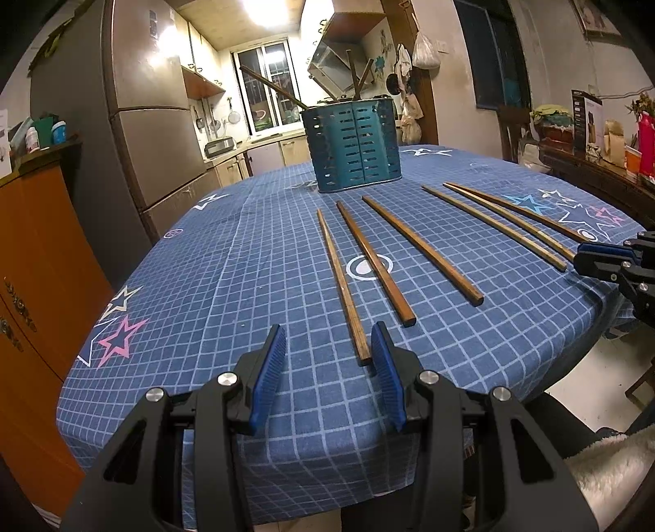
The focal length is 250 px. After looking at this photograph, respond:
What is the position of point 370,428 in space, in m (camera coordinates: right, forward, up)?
(0.018, 0.093, -0.069)

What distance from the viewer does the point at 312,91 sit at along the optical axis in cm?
278.3

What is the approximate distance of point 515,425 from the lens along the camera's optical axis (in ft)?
0.161

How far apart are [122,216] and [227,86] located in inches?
119.15

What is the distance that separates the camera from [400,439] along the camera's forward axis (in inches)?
3.46

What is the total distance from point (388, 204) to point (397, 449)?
10.95 inches

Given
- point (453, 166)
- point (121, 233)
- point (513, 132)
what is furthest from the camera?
point (513, 132)

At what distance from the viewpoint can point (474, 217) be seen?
23.9 cm

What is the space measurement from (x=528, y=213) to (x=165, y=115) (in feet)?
3.723

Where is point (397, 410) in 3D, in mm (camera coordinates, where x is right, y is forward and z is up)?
(21, 68, -43)

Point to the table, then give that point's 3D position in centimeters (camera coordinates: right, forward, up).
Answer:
(197, 311), at (-11.3, 19.3, -3.5)

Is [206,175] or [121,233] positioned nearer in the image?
[121,233]

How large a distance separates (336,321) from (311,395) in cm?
5.3

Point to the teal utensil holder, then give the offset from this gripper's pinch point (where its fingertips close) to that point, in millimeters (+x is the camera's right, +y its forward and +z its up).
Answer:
(355,145), offset (42, 228, 230)

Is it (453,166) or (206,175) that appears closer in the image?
(453,166)

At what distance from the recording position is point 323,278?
0.198 m

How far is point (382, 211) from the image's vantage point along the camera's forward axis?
27.3 cm

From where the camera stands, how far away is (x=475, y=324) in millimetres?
127

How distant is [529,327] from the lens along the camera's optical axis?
0.111m
